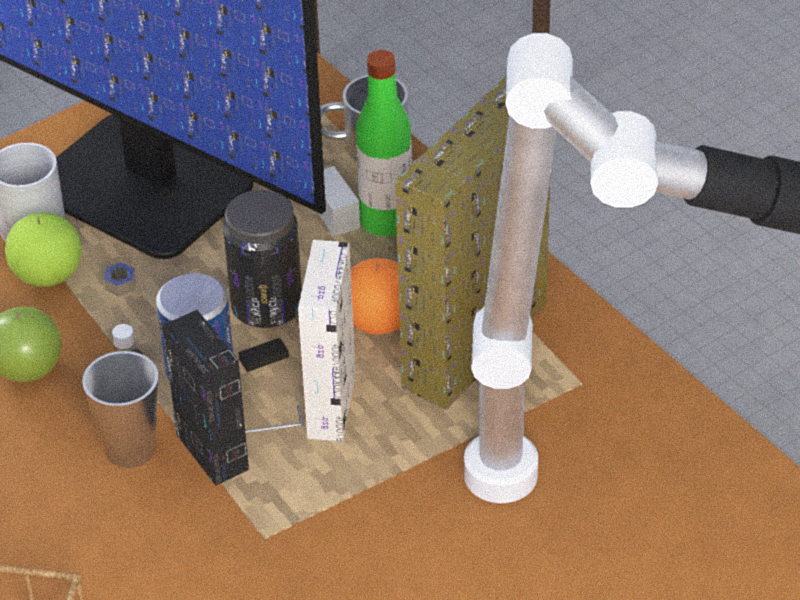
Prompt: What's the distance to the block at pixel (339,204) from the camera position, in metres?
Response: Roughly 2.75 m.

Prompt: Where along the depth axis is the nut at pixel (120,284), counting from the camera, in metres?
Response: Roughly 2.70 m.

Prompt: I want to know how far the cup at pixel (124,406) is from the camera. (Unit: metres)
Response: Roughly 2.45 m.

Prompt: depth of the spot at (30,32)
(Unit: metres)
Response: Roughly 2.78 m.

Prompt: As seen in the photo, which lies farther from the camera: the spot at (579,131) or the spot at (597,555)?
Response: The spot at (597,555).

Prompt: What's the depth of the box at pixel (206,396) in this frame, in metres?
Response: Roughly 2.42 m.

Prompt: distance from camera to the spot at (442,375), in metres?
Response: Roughly 2.55 m.

